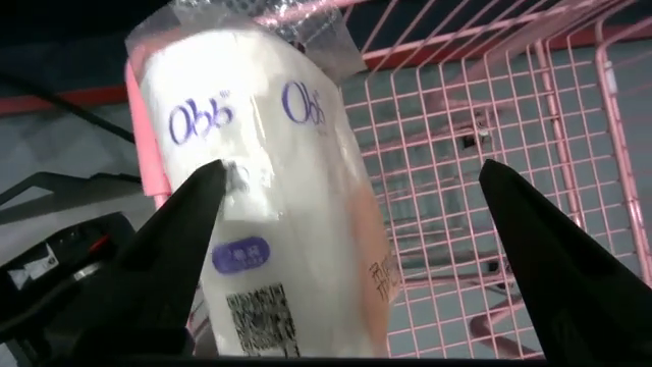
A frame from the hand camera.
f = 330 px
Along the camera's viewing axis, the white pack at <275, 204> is 13.1 centimeters out.
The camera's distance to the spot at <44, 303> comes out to 60.2 centimeters.
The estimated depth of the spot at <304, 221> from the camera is 13.5 centimeters.
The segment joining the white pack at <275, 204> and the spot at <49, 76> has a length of 91.8 centimeters.
